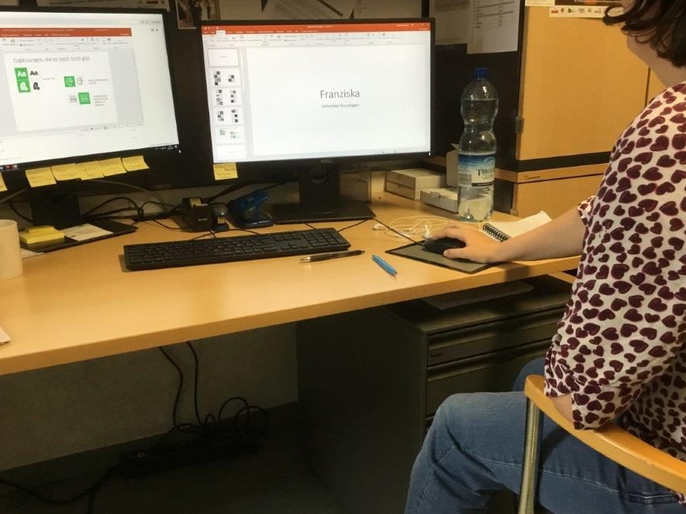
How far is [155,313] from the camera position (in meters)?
1.05

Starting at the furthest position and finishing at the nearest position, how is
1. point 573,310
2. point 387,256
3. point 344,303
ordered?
1. point 387,256
2. point 344,303
3. point 573,310

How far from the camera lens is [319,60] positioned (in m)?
1.54

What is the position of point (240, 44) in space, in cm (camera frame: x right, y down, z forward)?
(-23, -47, 149)

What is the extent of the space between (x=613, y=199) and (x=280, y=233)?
813 mm

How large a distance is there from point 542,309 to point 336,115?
0.66 metres

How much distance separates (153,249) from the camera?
1328 mm

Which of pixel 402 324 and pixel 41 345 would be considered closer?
pixel 41 345

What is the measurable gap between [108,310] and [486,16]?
1.12 m

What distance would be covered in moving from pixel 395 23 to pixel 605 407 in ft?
3.51

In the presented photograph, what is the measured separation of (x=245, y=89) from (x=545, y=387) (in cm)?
99

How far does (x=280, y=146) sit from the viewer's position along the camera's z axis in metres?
1.57

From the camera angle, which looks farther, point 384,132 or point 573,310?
point 384,132

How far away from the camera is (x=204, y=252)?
132cm

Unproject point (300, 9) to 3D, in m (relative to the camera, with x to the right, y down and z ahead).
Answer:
(-0.11, -0.63, 1.70)

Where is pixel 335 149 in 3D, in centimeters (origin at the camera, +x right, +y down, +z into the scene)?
(-2, -26, 160)

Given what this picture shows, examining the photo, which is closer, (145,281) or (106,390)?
(145,281)

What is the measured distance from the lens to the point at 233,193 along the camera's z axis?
5.82ft

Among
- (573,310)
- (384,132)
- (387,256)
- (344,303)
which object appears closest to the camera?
(573,310)

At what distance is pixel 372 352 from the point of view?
141 centimetres

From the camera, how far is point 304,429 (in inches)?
74.8

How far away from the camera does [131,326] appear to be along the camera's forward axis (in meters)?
1.00

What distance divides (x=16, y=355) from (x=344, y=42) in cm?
100
